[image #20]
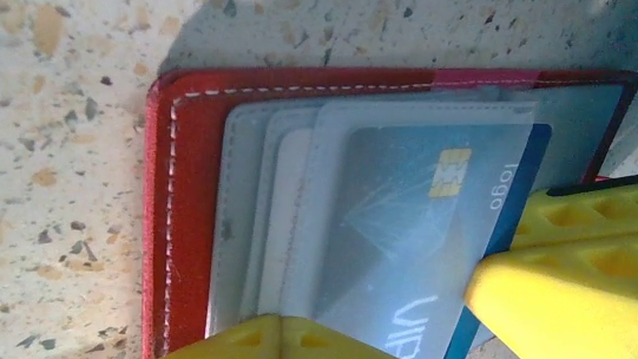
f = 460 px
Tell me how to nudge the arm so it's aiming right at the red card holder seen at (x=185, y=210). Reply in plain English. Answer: The sideways and vertical offset from the gripper's axis to the red card holder seen at (x=185, y=210) is 15 millimeters to the left and 34 millimeters up.
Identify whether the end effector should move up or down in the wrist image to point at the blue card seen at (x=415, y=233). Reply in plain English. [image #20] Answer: Seen from the hand camera, aiming at the blue card seen at (x=415, y=233) calls for a shift up.
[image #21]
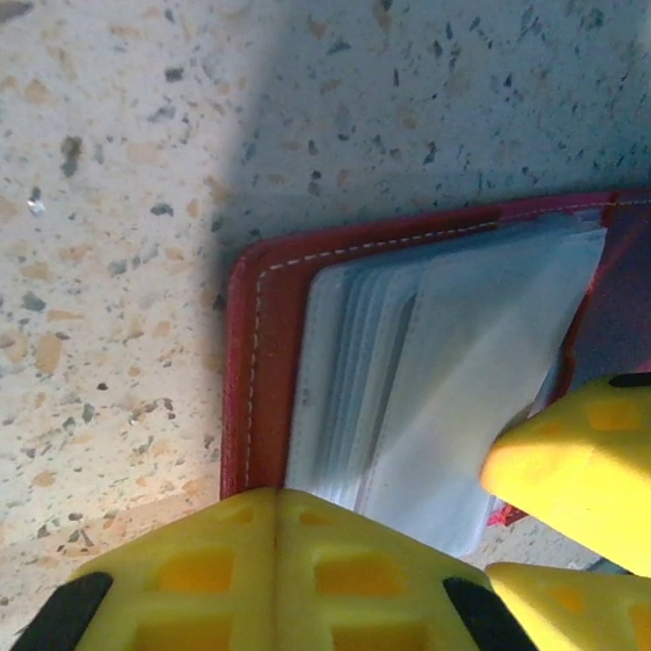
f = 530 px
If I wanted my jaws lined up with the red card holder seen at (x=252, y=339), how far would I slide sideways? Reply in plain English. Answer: The lateral offset of the red card holder seen at (x=252, y=339) from the gripper fingertips is 4 millimeters to the left.
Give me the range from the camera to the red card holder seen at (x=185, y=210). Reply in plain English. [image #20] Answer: Relative to the camera, the red card holder seen at (x=185, y=210) sits at a depth of 73 millimeters.
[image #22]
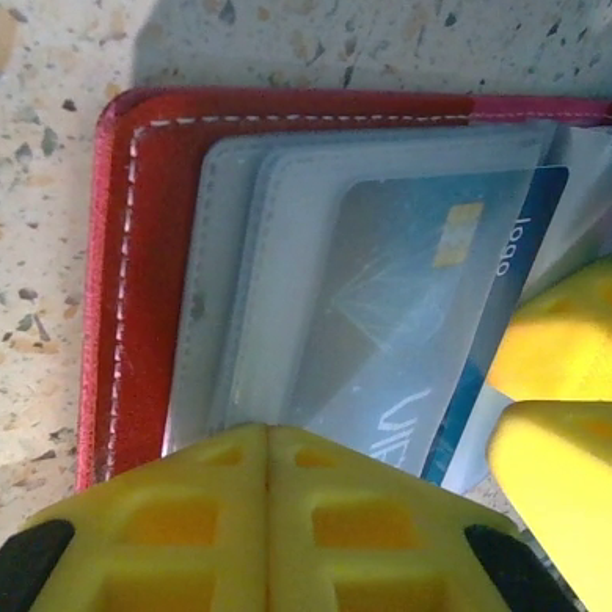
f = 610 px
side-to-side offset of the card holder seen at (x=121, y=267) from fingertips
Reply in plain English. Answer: Centering the tool tip on the card holder seen at (x=121, y=267) calls for a sideways translation of 17 millimeters to the left.
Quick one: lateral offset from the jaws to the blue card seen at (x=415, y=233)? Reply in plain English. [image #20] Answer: The off-center distance of the blue card seen at (x=415, y=233) from the gripper centerline is 29 millimeters to the right.
